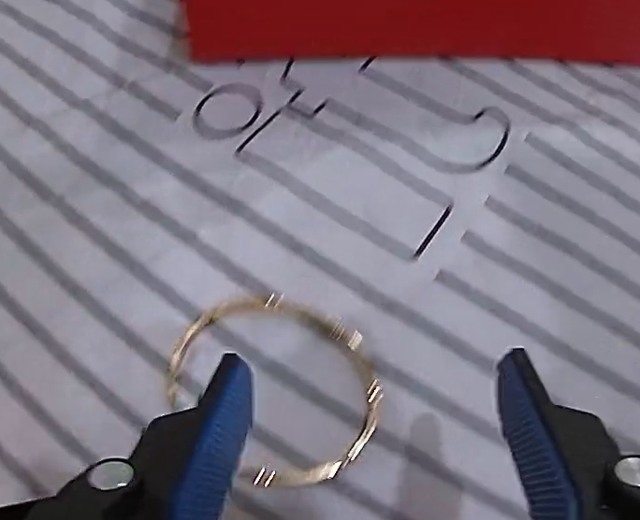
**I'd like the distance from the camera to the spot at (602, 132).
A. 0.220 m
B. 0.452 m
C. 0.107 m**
A

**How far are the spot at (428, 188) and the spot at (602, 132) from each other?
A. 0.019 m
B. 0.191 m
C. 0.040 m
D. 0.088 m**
D

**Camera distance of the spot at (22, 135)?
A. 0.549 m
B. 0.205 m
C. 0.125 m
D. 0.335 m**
B

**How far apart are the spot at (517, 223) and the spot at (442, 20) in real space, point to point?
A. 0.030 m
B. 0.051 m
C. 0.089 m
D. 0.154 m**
C

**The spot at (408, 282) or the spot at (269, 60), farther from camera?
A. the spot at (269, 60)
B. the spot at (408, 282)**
A

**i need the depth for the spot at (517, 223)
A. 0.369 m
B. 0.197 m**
B

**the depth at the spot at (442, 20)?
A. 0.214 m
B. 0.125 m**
A

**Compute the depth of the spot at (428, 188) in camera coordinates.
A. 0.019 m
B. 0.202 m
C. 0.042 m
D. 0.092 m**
B

